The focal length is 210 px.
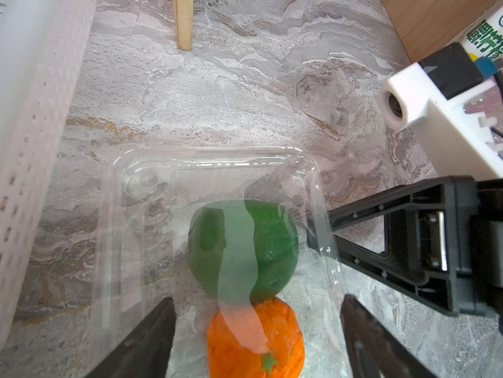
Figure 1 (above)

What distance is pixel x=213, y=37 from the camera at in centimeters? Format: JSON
{"value_cm": 24.5}
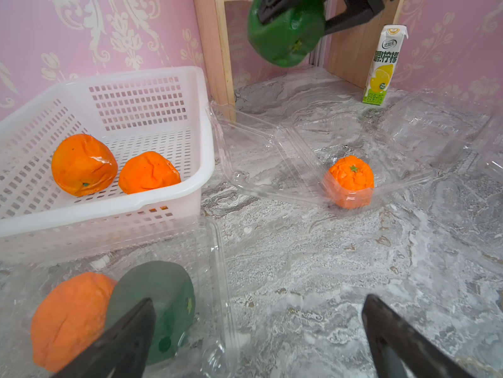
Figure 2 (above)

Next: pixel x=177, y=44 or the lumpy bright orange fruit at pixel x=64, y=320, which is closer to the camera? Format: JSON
{"value": "lumpy bright orange fruit at pixel x=64, y=320"}
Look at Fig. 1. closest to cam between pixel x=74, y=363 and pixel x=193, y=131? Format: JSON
{"value": "pixel x=74, y=363"}
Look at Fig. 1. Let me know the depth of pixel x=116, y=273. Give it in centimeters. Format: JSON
{"value_cm": 15.3}
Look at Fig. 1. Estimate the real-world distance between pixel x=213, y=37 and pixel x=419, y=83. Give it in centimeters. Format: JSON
{"value_cm": 21.6}
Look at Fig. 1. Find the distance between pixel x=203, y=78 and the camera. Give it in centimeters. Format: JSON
{"value_cm": 22.4}
